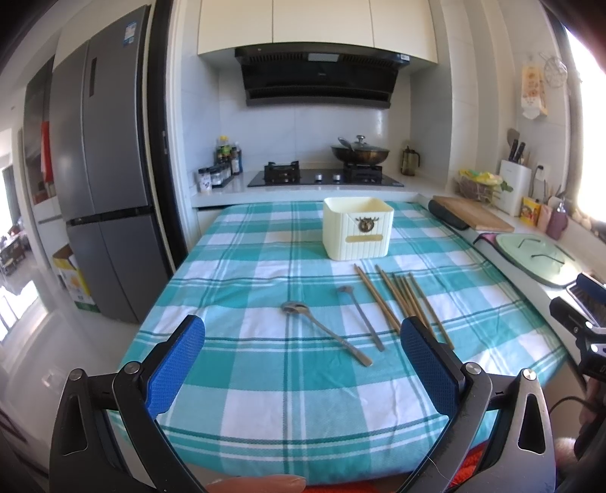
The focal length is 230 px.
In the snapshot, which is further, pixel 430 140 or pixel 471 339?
pixel 430 140

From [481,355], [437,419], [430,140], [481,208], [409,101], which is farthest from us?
[409,101]

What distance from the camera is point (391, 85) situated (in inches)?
40.94

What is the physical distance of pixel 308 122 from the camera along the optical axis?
4.271 feet

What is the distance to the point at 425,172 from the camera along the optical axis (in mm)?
1201

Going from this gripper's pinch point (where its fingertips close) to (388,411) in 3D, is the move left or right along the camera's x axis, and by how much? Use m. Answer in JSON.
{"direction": "right", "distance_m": 0.111}

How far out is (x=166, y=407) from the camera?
0.063 meters

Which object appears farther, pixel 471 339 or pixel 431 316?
pixel 431 316

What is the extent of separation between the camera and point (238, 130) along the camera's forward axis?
129.8 centimetres

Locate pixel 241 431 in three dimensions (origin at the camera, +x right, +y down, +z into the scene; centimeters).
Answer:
(-7.1, 21.5, 21.2)

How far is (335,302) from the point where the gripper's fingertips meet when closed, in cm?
31.8

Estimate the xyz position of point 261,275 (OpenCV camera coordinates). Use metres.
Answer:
(-0.087, 0.055, 0.512)

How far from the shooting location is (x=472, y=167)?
95.1 centimetres

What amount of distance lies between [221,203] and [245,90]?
823 mm

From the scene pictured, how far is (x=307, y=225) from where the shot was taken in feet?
2.512

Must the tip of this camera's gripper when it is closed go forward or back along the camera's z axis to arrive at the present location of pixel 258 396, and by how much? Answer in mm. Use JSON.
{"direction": "forward", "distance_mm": 132}

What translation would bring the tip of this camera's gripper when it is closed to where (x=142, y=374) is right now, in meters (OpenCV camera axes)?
(-0.056, 0.009, -0.070)

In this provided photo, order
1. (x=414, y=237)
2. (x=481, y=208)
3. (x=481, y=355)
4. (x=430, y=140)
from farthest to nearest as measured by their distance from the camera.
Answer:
(x=430, y=140) → (x=481, y=208) → (x=414, y=237) → (x=481, y=355)

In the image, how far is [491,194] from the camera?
80.3 centimetres

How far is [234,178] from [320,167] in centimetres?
55.5

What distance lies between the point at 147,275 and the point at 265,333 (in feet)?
3.283

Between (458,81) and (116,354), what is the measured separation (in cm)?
246.6

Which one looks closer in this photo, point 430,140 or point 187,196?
point 187,196

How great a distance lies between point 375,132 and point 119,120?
1.457 m

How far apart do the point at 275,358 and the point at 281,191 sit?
2.428 feet

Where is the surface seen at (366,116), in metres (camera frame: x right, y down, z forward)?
(0.417, -0.861, 1.279)

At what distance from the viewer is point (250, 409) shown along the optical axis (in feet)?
0.798
